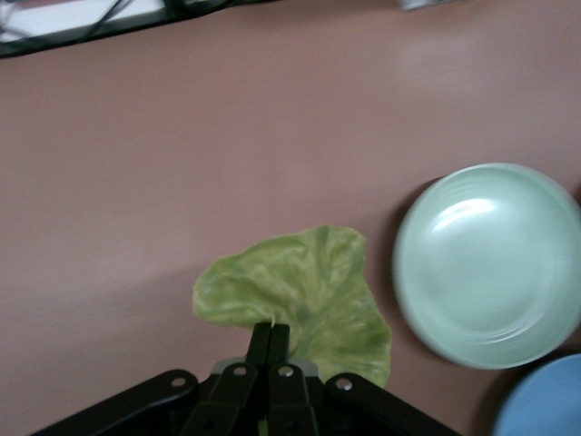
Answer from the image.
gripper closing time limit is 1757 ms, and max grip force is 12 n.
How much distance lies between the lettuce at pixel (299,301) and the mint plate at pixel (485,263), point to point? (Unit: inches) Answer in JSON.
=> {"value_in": 11.1}
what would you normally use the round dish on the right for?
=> it's normally used for serving or eating food.
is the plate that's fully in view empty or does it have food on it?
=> it's empty.
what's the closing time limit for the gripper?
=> the closing time limit is 1757 ms.
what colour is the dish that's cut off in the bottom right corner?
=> it's blue.
